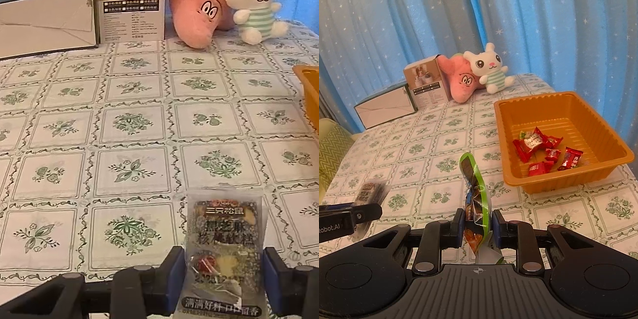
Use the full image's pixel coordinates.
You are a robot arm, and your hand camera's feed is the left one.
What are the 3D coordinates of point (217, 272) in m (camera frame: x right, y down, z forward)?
(0.025, 0.050, 0.138)

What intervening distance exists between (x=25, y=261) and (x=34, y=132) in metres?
0.200

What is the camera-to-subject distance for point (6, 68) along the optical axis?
578 millimetres

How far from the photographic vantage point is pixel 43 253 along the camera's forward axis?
0.965ft

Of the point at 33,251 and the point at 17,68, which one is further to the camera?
the point at 17,68

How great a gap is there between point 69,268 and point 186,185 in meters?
0.151

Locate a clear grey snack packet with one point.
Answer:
[223, 261]

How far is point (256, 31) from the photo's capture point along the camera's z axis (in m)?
0.590

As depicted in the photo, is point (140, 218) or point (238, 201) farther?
point (140, 218)

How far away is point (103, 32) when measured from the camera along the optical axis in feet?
2.039

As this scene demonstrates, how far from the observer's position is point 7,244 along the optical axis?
0.989 feet

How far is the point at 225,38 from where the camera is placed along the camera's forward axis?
2.132ft

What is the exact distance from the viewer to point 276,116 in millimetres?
440

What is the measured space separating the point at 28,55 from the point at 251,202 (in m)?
0.604

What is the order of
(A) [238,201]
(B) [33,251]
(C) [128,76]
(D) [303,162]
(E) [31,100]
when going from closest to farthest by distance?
(A) [238,201] → (B) [33,251] → (D) [303,162] → (E) [31,100] → (C) [128,76]

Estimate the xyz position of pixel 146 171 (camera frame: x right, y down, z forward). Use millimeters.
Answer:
(-16, 13, 370)

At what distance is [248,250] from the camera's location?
141 millimetres

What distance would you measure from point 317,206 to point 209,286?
23.6 cm
